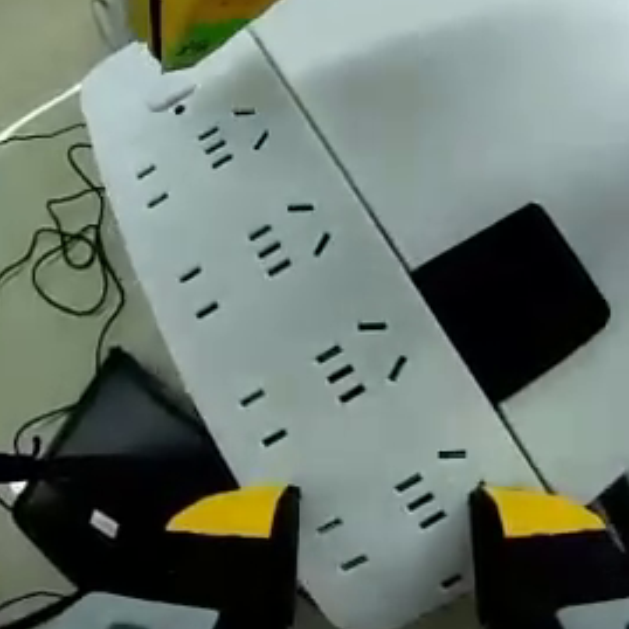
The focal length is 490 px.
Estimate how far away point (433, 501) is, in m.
0.121
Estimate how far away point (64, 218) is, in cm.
92.3
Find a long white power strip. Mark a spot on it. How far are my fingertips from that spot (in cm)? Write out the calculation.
Where the fingertips would meet: pixel (366, 452), depth ≈ 12.4 cm
Long white power strip: pixel (330, 389), depth ≈ 13.1 cm
Ahead = object depth − fingertip depth = 13.1 − 12.4 = 0.7 cm
Right of the fingertips ≈ -1.0 cm
Down from the fingertips ≈ -1.6 cm
Distance = √(ahead² + right² + down²) = √(0.7² + (-1.0)² + (-1.6)²) = 2.0 cm
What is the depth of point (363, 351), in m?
0.134
